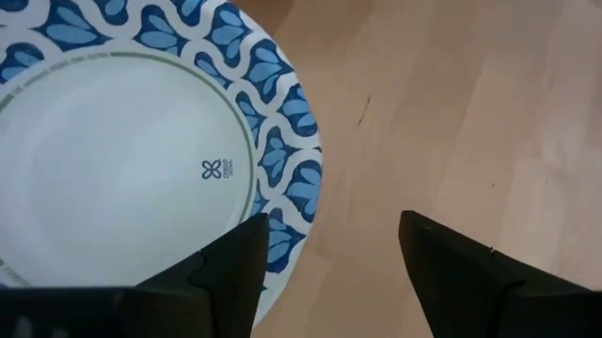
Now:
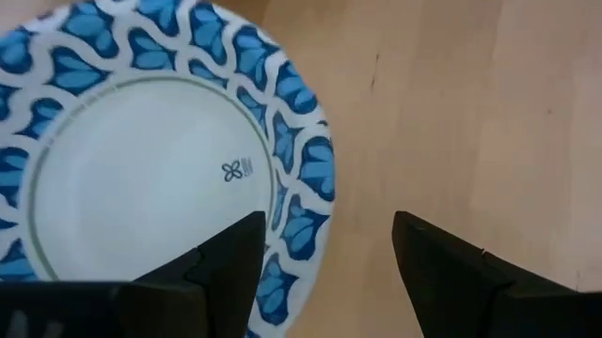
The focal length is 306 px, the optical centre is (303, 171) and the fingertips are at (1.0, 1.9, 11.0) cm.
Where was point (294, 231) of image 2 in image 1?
[271, 244]
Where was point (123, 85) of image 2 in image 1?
[118, 55]
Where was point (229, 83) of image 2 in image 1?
[232, 85]
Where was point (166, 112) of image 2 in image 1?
[156, 93]
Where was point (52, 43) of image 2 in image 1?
out of view
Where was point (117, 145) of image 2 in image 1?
[93, 114]
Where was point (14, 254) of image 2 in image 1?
out of view
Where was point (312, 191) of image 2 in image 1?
[296, 209]
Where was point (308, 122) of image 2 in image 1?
[305, 145]
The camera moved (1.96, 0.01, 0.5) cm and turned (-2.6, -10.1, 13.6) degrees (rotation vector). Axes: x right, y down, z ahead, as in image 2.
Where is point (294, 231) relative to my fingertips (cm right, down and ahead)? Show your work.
In image 1: (271, 244)
Lens distortion: small
Corrected for the turn = (271, 244) rotated by (2.6, 10.1, -13.6) degrees = (341, 229)
Parallax in x = 341 - 294 = 47 px
Pixels from centre = 341 - 303 = 38 px
Depth = (focal length * move right - pixels from centre * move ahead) / parallax = (306 * 1.96 - 38 * 0.5) / 47 = (599.76 - 19) / 47 = 580.76 / 47 = 12.4 cm
Right of the camera = (x - centre x) * depth / focal length = (294 - 303) * 12.4 / 306 = -0.4 cm
Down from the camera = (y - centre y) * depth / focal length = (231 - 171) * 12.4 / 306 = 2.4 cm
Offset = (right, down, depth) - fingertips = (-0.4, 2.4, 12.4) - (1.0, 1.9, 11.0) = (-1.4, 0.5, 1.4) cm
Is that point where the fingertips would close? maybe
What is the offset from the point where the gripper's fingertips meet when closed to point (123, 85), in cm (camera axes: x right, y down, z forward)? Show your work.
In image 1: (118, 55)
Lens distortion: small
Corrected for the turn = (118, 55) rotated by (2.6, 10.1, -13.6) degrees = (162, 88)
Parallax in x = 162 - 123 = 39 px
Pixels from centre = 162 - 303 = -141 px
Depth = (focal length * move right - pixels from centre * move ahead) / parallax = (306 * 1.96 - (-141) * 0.5) / 39 = (599.76 - (-70.5)) / 39 = 670.26 / 39 = 17.2 cm
Right of the camera: about -10.3 cm
Down from the camera: about -4.9 cm
Offset = (right, down, depth) - fingertips = (-10.3, -4.9, 17.2) - (1.0, 1.9, 11.0) = (-11.3, -6.8, 6.2) cm
Is that point where the fingertips would close? no
